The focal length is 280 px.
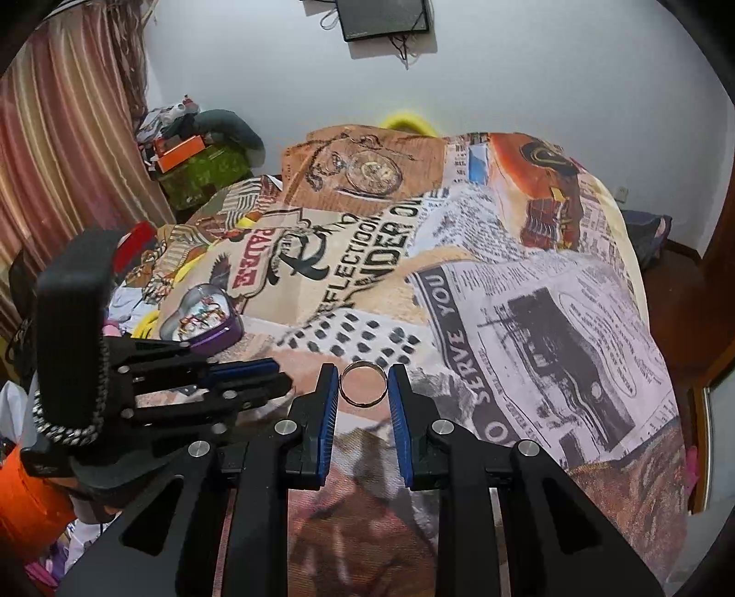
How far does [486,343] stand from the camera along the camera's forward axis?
8.53 inches

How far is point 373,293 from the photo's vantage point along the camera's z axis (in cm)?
25.4

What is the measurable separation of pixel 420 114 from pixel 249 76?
1019mm

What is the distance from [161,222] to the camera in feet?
4.963

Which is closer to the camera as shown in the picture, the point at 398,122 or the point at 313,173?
the point at 313,173

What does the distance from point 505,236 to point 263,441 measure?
367 millimetres

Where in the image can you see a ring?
(363, 383)

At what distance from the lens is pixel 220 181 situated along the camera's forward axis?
1.445m

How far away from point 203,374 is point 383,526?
138mm

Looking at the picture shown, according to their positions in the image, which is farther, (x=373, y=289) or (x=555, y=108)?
(x=555, y=108)

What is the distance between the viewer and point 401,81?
1039 mm

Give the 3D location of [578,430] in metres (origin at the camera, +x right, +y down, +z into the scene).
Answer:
(0.151, 0.087, 0.137)

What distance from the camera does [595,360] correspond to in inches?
6.99

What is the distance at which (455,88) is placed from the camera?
979mm

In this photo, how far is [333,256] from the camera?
1.139 ft

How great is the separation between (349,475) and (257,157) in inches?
76.14

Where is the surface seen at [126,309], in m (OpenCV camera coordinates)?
(-0.722, 0.018, 0.665)
